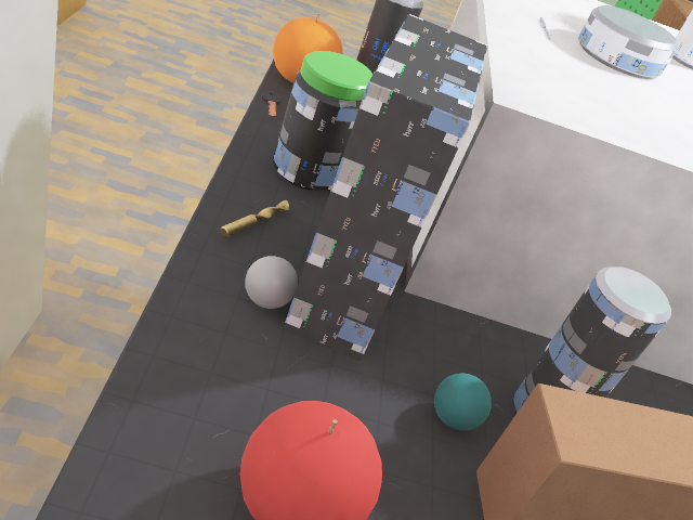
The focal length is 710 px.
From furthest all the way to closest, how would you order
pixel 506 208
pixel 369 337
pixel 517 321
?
pixel 517 321 > pixel 506 208 > pixel 369 337

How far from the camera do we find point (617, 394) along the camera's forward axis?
59.4 cm

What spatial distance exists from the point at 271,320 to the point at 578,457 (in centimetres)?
24.4

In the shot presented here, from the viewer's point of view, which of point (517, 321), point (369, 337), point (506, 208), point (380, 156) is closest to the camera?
point (380, 156)

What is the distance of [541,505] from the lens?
41.2 cm

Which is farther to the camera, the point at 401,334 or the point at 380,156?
the point at 401,334

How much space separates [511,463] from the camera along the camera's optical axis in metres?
0.439

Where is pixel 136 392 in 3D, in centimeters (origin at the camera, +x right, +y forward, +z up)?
(-13.3, 45.3, -8.4)

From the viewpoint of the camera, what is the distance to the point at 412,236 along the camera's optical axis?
0.462 metres

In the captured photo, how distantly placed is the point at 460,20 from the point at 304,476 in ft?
2.147

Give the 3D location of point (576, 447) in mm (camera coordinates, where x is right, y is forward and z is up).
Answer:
(128, 397, -104)

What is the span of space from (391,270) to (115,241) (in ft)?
3.739

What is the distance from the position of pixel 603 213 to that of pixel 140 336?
353 millimetres

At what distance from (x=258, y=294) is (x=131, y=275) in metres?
0.980

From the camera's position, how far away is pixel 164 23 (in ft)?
7.773

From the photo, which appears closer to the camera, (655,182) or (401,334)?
(655,182)

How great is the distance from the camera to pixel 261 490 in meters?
0.372

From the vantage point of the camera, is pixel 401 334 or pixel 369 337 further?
pixel 401 334

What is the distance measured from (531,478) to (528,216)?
217mm

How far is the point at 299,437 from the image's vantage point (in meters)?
0.376

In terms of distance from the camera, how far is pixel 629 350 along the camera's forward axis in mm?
466

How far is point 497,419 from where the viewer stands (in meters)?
0.530

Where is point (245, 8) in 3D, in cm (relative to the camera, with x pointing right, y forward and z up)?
(-38.0, 268.0, 94.5)
